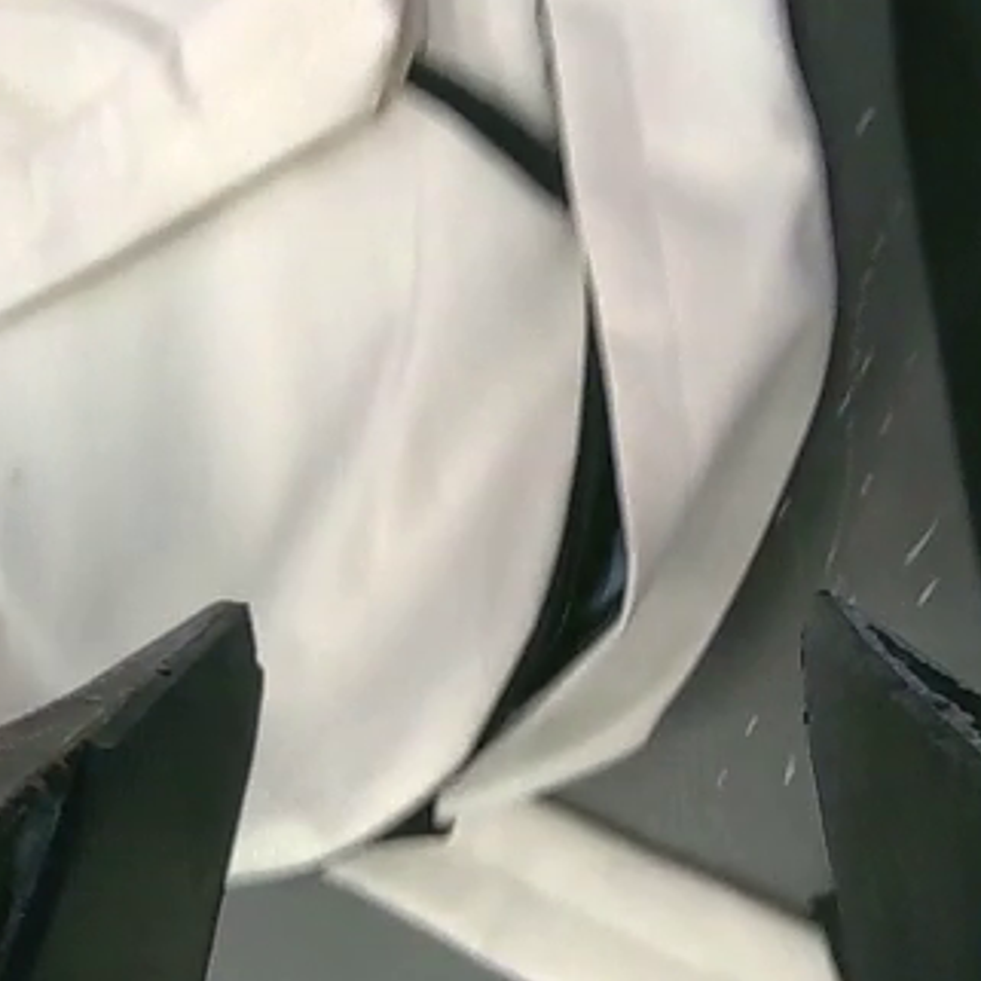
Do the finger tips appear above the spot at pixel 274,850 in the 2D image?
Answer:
yes
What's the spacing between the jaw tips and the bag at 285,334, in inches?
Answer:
5.9 in
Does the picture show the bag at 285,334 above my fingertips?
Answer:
yes
